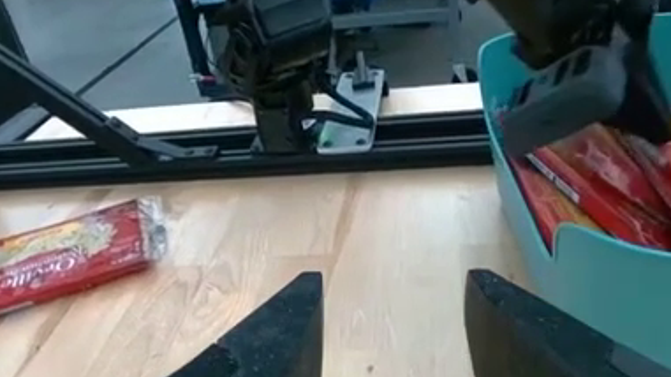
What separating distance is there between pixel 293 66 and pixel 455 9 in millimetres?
2365

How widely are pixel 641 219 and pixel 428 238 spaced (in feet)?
0.524

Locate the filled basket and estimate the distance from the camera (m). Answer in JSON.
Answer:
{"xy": [636, 272], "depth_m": 0.219}

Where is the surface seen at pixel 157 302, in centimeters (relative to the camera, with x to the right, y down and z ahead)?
(-12.6, 8.0, 40.1)

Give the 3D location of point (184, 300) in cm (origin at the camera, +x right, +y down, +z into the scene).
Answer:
(-10.6, 7.9, 39.9)

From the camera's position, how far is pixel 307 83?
510 mm

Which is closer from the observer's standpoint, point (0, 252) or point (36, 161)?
point (0, 252)

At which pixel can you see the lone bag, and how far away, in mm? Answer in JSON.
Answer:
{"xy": [44, 263], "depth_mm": 438}

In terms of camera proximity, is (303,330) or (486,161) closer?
(303,330)

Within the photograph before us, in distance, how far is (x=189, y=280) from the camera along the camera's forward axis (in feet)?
1.367

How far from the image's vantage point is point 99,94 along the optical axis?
302.0 cm

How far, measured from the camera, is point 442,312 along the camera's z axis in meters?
0.354

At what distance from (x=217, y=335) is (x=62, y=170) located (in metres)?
0.302

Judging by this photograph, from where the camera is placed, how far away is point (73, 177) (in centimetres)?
56.5

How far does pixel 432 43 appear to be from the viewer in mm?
2977

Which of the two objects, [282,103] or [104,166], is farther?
[104,166]

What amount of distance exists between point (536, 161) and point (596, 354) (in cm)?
28.0

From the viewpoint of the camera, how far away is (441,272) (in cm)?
38.6

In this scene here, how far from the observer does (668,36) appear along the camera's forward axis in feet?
1.344
